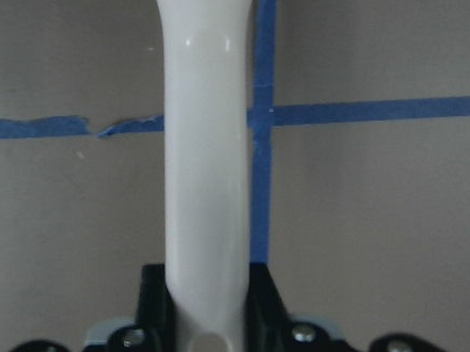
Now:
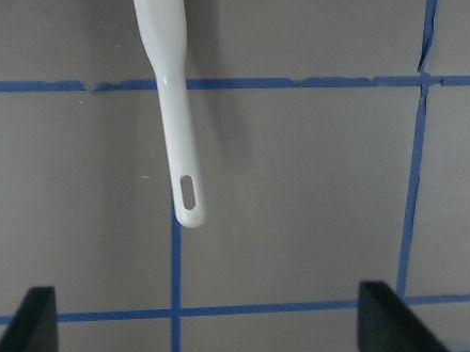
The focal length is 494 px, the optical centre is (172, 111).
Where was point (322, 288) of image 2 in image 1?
out of view
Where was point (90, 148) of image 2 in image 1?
[102, 238]
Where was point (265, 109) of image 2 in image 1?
[429, 157]
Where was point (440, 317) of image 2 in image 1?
out of view
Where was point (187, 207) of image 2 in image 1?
out of view
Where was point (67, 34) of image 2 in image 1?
[51, 29]
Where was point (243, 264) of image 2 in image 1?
out of view
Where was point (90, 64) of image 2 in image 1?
[97, 85]
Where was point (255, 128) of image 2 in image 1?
[409, 193]
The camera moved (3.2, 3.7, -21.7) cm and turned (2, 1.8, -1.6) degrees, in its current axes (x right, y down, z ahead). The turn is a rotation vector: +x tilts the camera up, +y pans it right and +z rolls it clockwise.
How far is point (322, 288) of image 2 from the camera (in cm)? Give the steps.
Match in image 1: out of view, so can't triangulate
Estimated depth ≈ 51.4 cm
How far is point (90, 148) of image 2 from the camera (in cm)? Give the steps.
Match in image 1: (102, 238)
Lens distortion: small
Without the rotation = (102, 238) rotated by (-2, -1.8, 1.6) degrees = (82, 255)
Shift in y = 255 − 148 = 107 px
Pixels from centre = 255 − 111 = 144 px
Depth = (focal length × move down − pixels from centre × move ahead) ÷ shift = (494 × 3.7 − 144 × (-21.7)) ÷ 107 = (1827.8 − (-3124.8)) ÷ 107 = 4952.6 ÷ 107 = 46.3 cm
